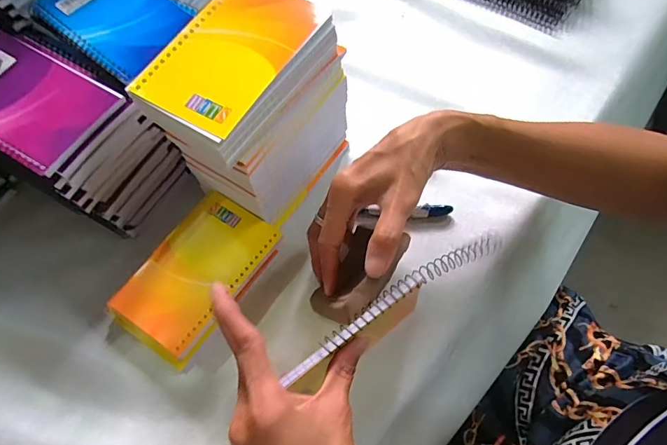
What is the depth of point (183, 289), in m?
0.346
